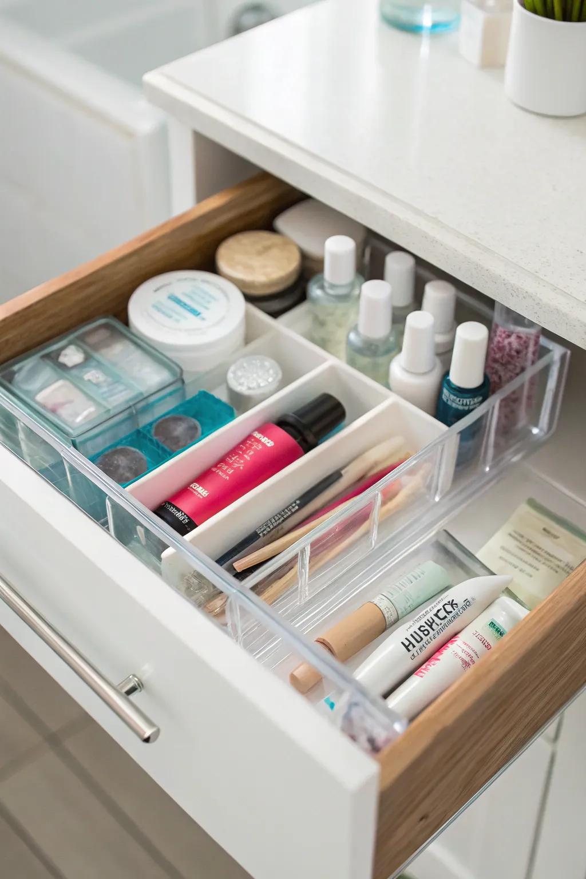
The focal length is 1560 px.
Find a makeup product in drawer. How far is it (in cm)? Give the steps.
Location: (253, 462)
Endpoints: (167, 522), (339, 403)
Span in the image = sqrt((339 - 167)^2 + (522 - 403)^2) = 209 px
Real span ≈ 11.1 cm
Depth = focal length * real span / span in the image = 1560 * 11.1 / 209 = 82.9 cm
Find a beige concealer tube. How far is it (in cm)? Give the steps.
Location: (373, 618)
Endpoints: (290, 683), (444, 569)
Span in the image = sqrt((444 - 290)^2 + (683 - 569)^2) = 192 px
Real span ≈ 9.5 cm
Depth = focal length * real span / span in the image = 1560 * 9.5 / 192 = 77.2 cm
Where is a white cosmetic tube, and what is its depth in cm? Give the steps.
Location: (428, 632)
Endpoints: (361, 683), (503, 575)
Span in the image = sqrt((503 - 361)^2 + (683 - 575)^2) = 178 px
Real span ≈ 8.7 cm
Depth = focal length * real span / span in the image = 1560 * 8.7 / 178 = 76.2 cm
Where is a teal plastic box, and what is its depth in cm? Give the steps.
Location: (163, 438)
Endpoints: (105, 471), (225, 403)
Span in the image = sqrt((225 - 105)^2 + (471 - 403)^2) = 138 px
Real span ≈ 7.5 cm
Depth = focal length * real span / span in the image = 1560 * 7.5 / 138 = 84.8 cm
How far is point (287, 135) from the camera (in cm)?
92.5
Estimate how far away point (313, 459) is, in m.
0.826
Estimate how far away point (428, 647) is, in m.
0.761
